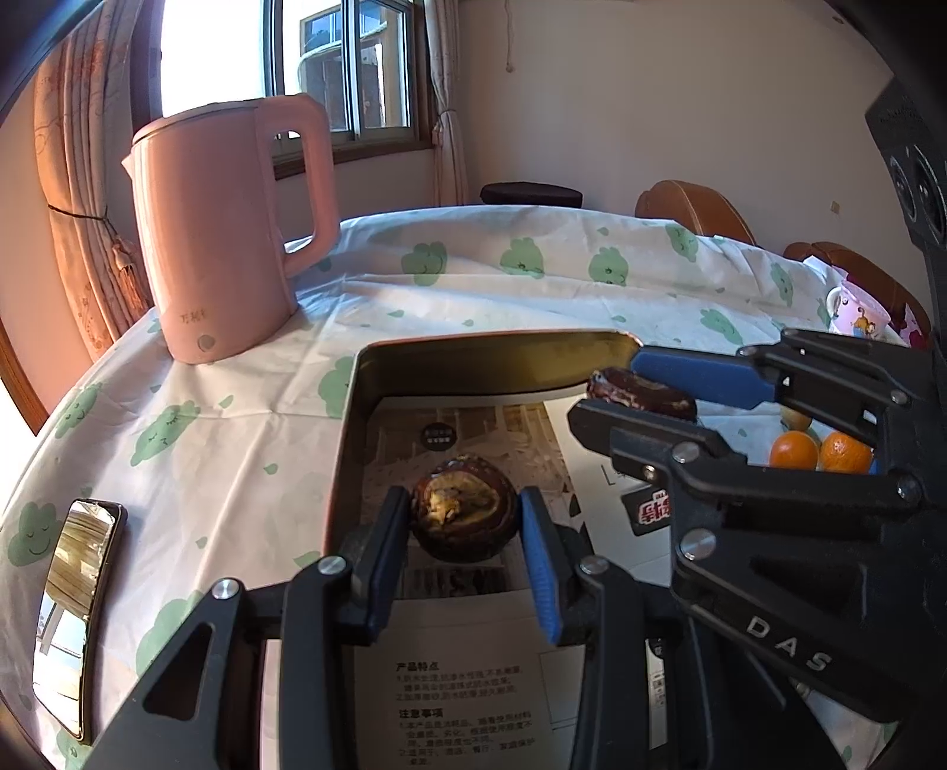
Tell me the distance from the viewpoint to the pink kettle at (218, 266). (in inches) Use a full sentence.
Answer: Measured from the camera, the pink kettle at (218, 266) is 8.6 in away.
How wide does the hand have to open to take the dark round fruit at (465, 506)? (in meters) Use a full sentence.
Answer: The true width of the dark round fruit at (465, 506) is 0.034 m.
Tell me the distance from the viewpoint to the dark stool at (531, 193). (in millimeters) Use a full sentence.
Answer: The z-distance from the camera to the dark stool at (531, 193) is 1702 mm.
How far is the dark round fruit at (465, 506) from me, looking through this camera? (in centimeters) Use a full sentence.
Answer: In this image, the depth of the dark round fruit at (465, 506) is roughly 10.4 cm.
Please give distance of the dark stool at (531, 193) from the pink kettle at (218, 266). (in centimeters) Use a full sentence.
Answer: The 3D distance between the dark stool at (531, 193) and the pink kettle at (218, 266) comes to 189.5 cm.
